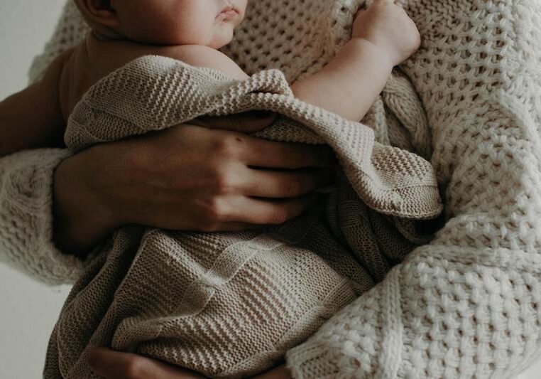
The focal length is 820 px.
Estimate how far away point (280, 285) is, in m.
0.491
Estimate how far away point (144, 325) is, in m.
0.500
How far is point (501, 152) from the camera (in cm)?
49.4
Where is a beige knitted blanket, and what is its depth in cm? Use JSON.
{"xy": [233, 269], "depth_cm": 49.2}
